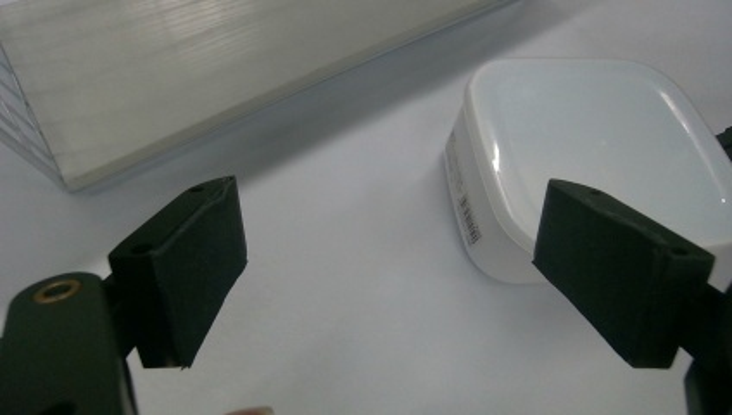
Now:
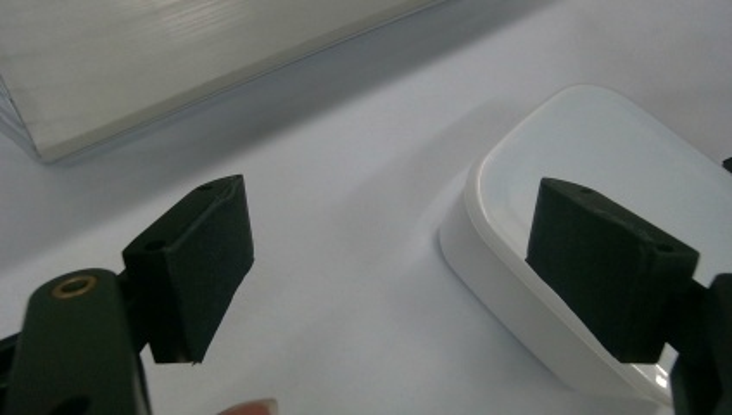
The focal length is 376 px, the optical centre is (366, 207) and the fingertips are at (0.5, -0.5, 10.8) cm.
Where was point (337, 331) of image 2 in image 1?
[350, 340]
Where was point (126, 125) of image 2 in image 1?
[146, 154]
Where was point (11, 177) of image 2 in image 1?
[40, 205]
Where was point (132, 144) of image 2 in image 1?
[151, 171]
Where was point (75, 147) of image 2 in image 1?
[98, 176]
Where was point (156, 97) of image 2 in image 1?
[174, 127]
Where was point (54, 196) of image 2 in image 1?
[79, 223]
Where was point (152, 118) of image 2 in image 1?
[171, 146]
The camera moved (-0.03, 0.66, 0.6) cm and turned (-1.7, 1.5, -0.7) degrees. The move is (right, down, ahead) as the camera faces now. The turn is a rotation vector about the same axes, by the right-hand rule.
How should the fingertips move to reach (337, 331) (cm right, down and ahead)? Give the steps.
Match in image 1: (350, 340)
Lens distortion: small
With the camera's turn undone = (350, 340) rotated by (1.7, -1.5, 0.7) degrees = (339, 328)
Disparity in y = 328 - 331 = -3 px, too small to triangulate
Depth: about 18.1 cm
Right of the camera = (x - centre x) * depth / focal length = (337 - 366) * 18.1 / 376 = -1.4 cm
Down from the camera = (y - centre y) * depth / focal length = (331 - 207) * 18.1 / 376 = 6.0 cm
Offset = (right, down, depth) - fingertips = (-1.4, 6.0, 18.1) - (0.5, -0.5, 10.8) = (-1.9, 6.5, 7.3) cm
Between the fingers? no
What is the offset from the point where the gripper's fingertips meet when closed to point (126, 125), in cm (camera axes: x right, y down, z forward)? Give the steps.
Match in image 1: (146, 154)
Lens distortion: small
With the camera's turn undone = (146, 154) rotated by (1.7, -1.5, 0.7) degrees = (132, 139)
Disparity in y = 139 - 125 = 14 px
Pixels from centre = 139 - 207 = -68 px
Depth = (focal length * move down - pixels from centre * move ahead) / disparity = (376 * 0.66 - (-68) * 0.6) / 14 = (248.16 - (-40.8)) / 14 = 288.96 / 14 = 20.6 cm
Right of the camera: about -13.3 cm
Down from the camera: about -4.6 cm
Offset = (right, down, depth) - fingertips = (-13.3, -4.6, 20.6) - (0.5, -0.5, 10.8) = (-13.8, -4.1, 9.8) cm
Between the fingers? no
